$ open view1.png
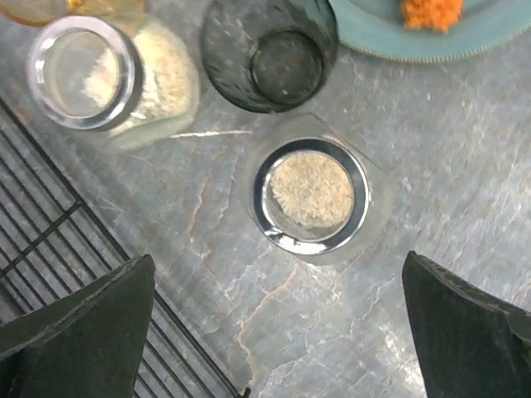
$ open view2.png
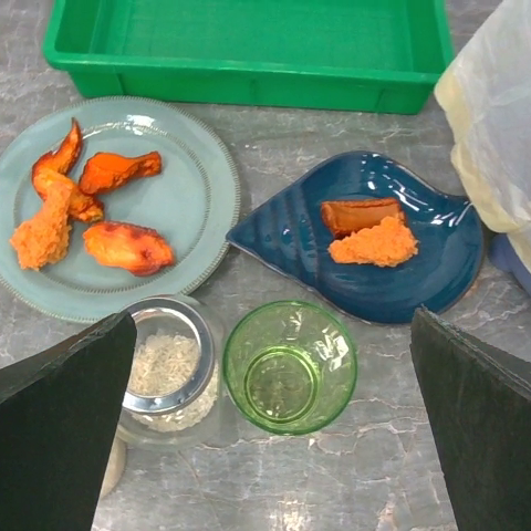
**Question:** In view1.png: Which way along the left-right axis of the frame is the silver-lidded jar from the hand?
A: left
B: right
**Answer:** A: left

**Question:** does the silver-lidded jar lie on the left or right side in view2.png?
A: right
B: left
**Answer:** B: left

